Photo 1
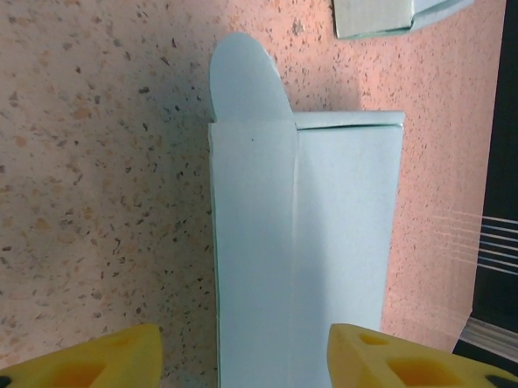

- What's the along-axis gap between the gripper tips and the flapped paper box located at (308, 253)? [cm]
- 5 centimeters.
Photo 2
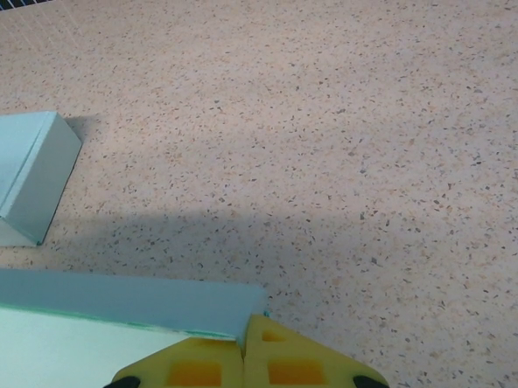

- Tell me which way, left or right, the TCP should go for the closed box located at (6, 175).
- Left.
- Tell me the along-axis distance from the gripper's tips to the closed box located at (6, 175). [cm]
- 17 centimeters.
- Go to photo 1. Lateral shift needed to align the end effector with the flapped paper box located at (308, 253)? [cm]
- 3 centimeters to the right.
